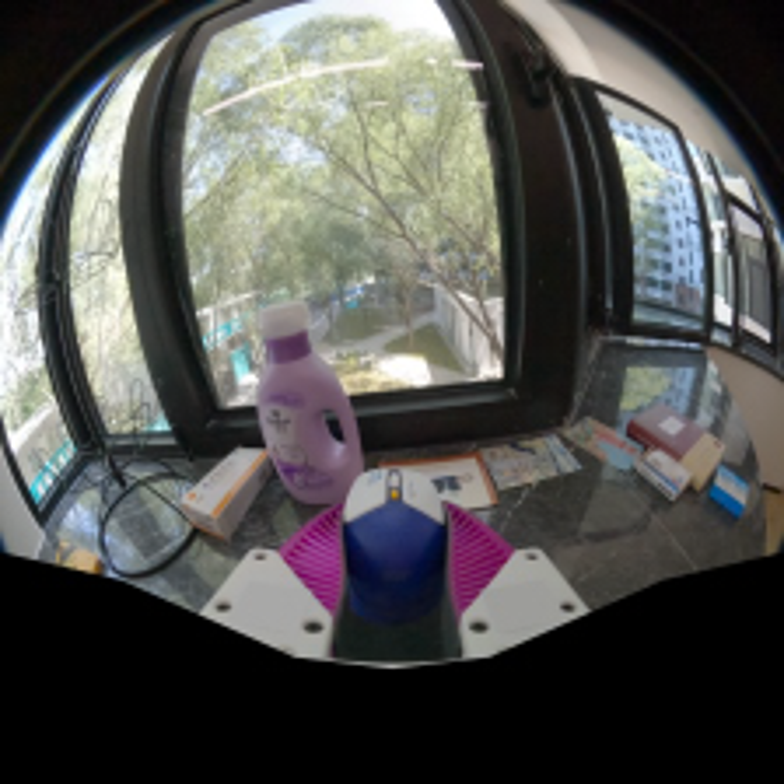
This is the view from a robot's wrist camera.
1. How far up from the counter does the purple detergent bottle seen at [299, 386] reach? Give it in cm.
approx. 26.1 centimeters
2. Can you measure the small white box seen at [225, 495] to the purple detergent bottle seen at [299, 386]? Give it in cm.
approx. 19.3 centimeters
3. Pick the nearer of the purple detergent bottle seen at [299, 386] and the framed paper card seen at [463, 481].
the purple detergent bottle
